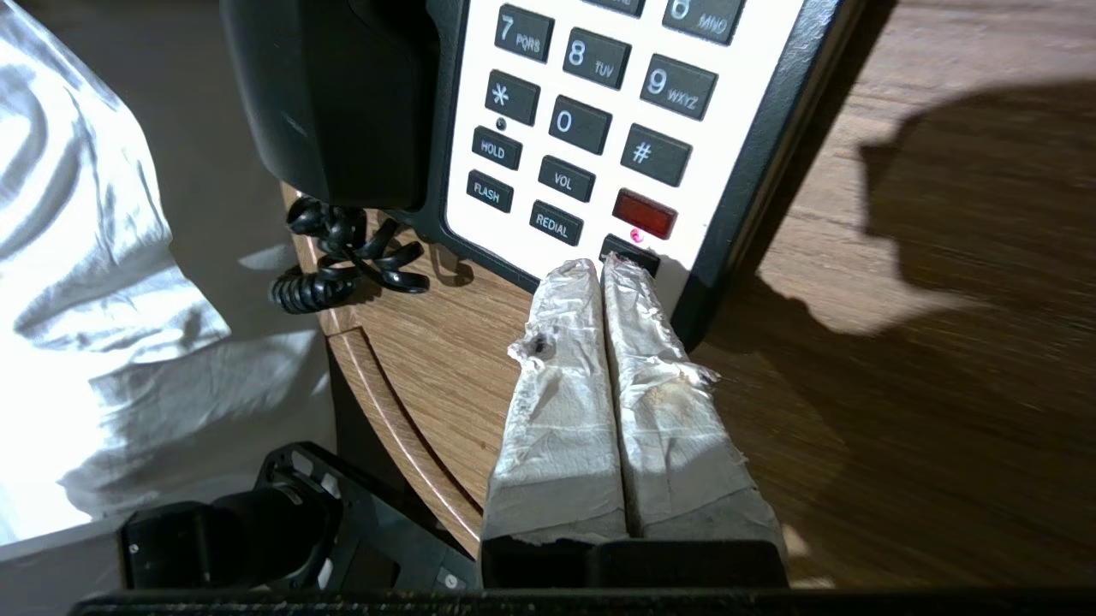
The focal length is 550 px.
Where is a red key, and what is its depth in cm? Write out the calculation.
Location: (645, 215)
Opposite edges: (616, 201), (672, 227)
Span in pixels = √((672 − 616)² + (227 − 201)²) = 62 px
Physical span ≈ 1.4 cm
Depth = focal length × physical span ÷ span in pixels = 550 × 1.4 ÷ 62 = 12.4 cm
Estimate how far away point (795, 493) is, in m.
0.160
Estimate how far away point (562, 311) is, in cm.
10.1
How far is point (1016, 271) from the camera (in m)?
0.118
